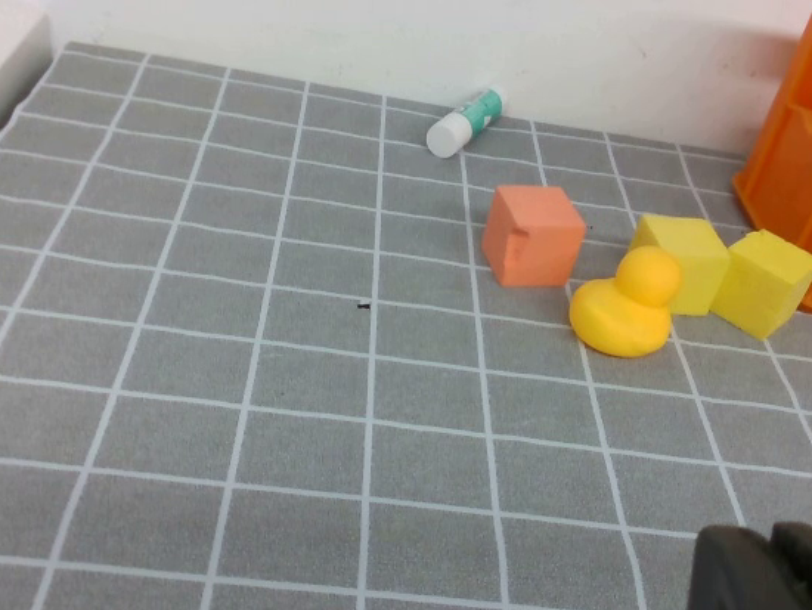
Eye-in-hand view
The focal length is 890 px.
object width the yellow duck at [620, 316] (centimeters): 4
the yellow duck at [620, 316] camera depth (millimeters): 420
